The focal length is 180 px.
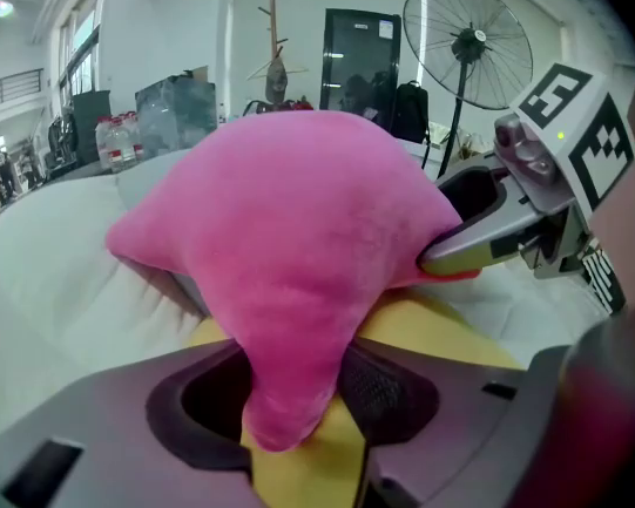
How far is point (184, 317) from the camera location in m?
0.162

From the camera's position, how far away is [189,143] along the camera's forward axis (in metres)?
1.115

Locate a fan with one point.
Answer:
[466, 42]

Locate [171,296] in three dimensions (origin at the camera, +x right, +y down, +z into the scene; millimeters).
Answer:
(-162, 50, 160)

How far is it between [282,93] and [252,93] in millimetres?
856

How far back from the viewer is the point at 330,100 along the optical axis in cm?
80.6

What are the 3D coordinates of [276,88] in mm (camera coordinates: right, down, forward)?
(-219, -1005, 821)

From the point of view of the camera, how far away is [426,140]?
4.246ft

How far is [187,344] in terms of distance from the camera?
0.147 meters

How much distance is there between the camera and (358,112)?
0.832 metres

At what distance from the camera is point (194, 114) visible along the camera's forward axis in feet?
3.416

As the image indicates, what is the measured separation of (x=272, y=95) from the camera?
0.866 metres

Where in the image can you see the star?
(296, 261)
